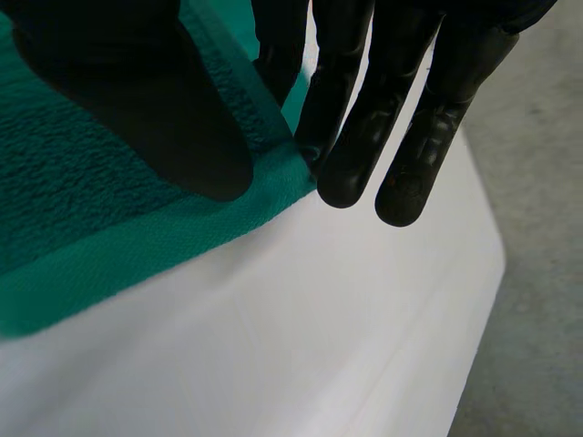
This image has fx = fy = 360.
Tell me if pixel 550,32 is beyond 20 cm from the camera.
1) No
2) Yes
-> 2
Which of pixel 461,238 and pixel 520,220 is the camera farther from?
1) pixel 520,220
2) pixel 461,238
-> 1
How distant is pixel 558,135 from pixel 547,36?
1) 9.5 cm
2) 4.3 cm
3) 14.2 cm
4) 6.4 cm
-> 3
